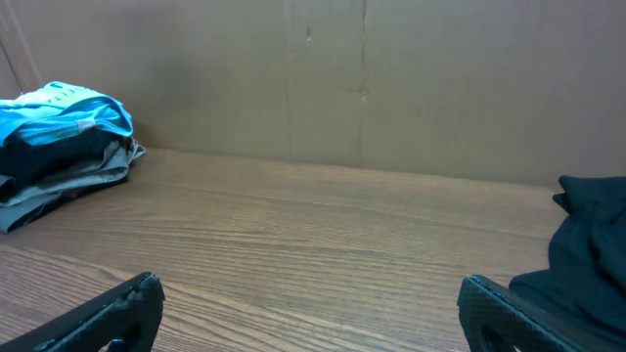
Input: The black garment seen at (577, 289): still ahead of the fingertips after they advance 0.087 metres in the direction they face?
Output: Yes.
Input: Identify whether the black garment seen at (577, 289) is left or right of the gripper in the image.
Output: right
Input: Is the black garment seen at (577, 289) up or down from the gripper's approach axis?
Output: Down.
